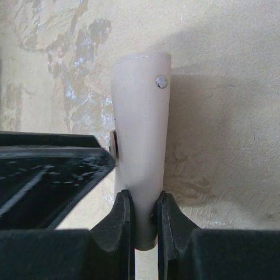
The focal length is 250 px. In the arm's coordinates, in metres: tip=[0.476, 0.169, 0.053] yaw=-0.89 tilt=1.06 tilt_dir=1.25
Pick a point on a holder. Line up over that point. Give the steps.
Holder: at (142, 128)
Going straight down, the gripper lands at: (186, 181)
Error right in the picture: about 0.010 m (as if seen from straight overhead; perspective puts the point's pixel left of the landing spot)
Error up in the picture: about 0.033 m
Picture right, in the arm's axes = (cos(yaw), sin(yaw)) = (cos(-0.89), sin(-0.89)) = (0.629, -0.777)
Picture up, in the arm's axes = (-sin(yaw), cos(yaw)) = (0.777, 0.629)
Move = error right * picture right + error up * picture up = 0.010 * (0.629, -0.777) + 0.033 * (0.777, 0.629) = (0.032, 0.013) m
Target = tip + move = (0.476, 0.169) + (0.032, 0.013) = (0.508, 0.182) m
Length of the move = sqrt(0.032^2 + 0.013^2) = 0.035 m
Lined up before moving (within 0.02 m)? 0.035 >= 0.02, so no
